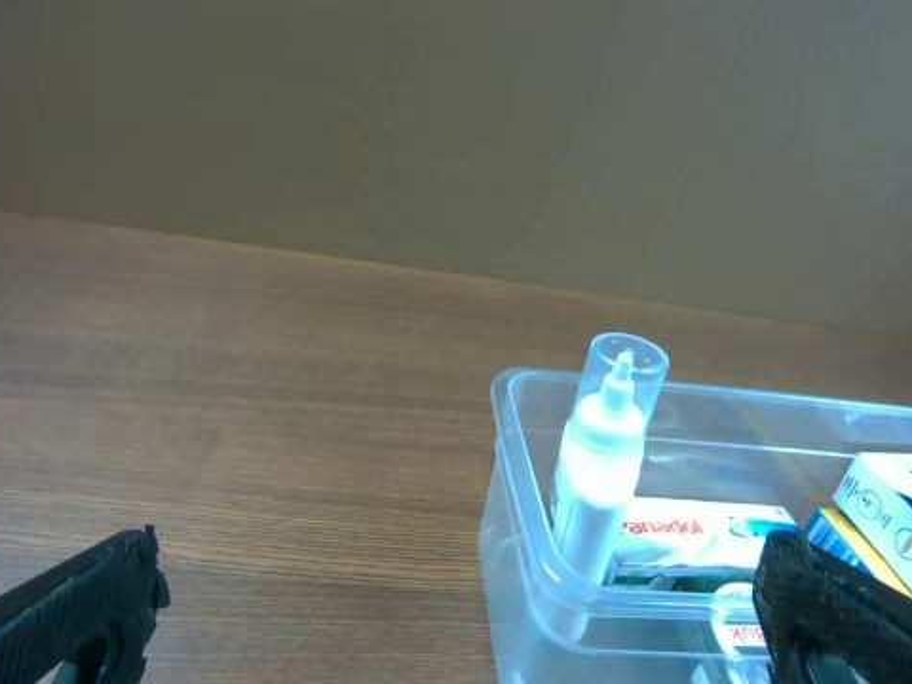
Along the approach axis only, how far from the fingertips to the container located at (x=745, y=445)? Report lengths in meters. Leave out the unit.
0.210
Should the hand be moved left or right to match up with the container?
right
